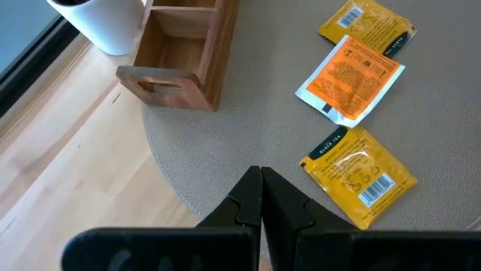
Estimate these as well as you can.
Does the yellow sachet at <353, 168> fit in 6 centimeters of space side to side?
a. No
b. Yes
a. No
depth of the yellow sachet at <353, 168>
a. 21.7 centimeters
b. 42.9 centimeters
a. 21.7 centimeters
